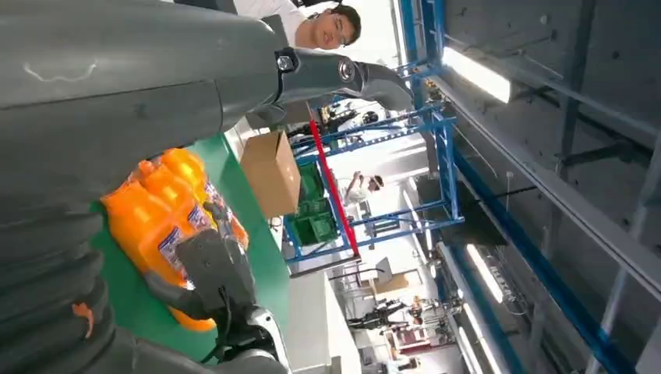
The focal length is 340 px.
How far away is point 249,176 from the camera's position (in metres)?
0.983

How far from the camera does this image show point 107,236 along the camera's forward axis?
409 mm

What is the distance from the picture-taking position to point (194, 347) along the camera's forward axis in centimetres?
51.7

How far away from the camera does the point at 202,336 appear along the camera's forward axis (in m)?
0.549

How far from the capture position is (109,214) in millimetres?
406

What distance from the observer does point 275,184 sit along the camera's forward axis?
39.22 inches
